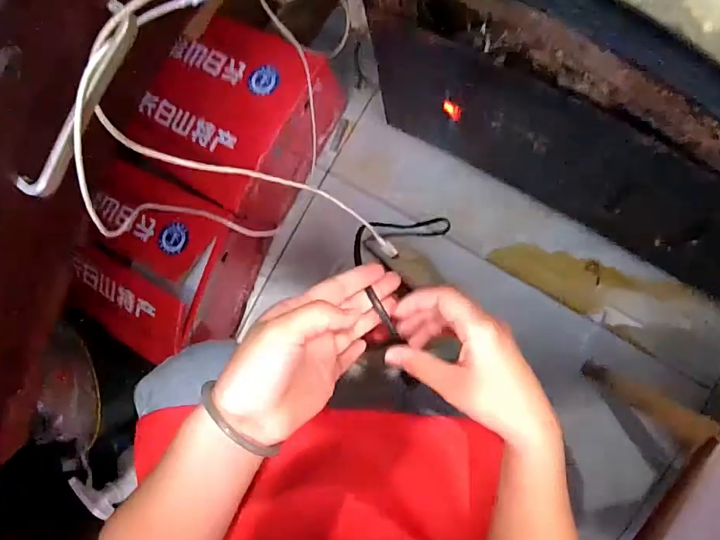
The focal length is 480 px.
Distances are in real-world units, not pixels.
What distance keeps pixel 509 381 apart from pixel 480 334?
3.9cm

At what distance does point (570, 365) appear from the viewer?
29.55 inches

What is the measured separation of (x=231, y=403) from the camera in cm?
26.4

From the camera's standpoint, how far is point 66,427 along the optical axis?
20.92 inches

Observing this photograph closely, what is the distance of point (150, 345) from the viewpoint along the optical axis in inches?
23.63

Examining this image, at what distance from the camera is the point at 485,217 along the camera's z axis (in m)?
0.713

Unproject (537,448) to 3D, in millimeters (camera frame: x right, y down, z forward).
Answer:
(121, 127, 302)

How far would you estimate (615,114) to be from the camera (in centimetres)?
37.6

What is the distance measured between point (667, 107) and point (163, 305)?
1.994 feet

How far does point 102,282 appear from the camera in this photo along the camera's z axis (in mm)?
598

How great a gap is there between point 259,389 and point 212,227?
36.7 cm

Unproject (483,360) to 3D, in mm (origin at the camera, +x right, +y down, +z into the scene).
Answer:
(82, 61, 309)

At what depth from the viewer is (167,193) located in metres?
0.596

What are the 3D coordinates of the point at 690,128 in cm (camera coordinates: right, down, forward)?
(27.9, -11.4, 32.0)

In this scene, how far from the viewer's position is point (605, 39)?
0.989ft
